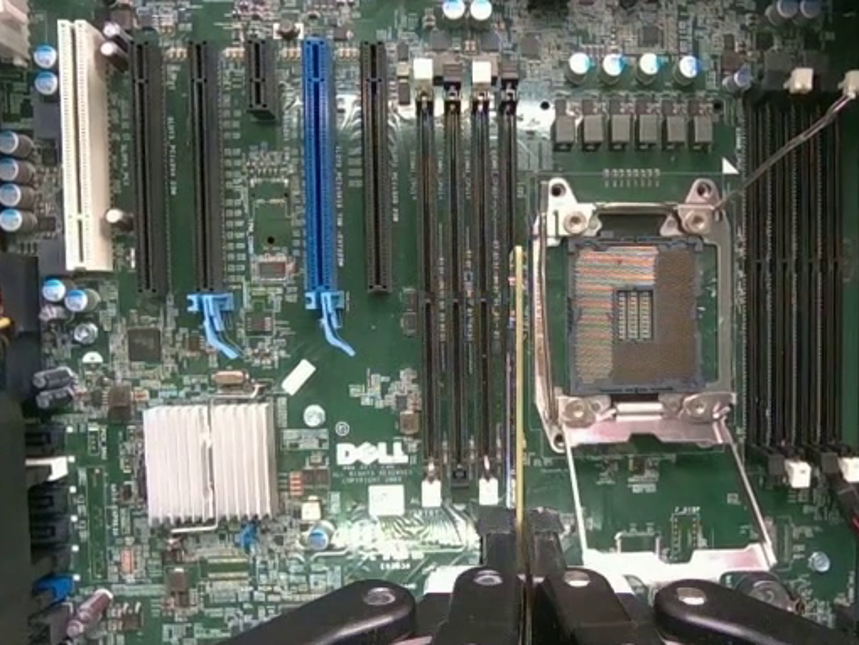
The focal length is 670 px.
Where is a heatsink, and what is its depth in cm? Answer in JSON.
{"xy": [210, 453], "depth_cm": 24.1}
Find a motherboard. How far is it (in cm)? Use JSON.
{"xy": [397, 265], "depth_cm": 24.8}
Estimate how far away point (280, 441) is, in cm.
24.8
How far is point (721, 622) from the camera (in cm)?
9.5
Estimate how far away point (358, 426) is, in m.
0.250
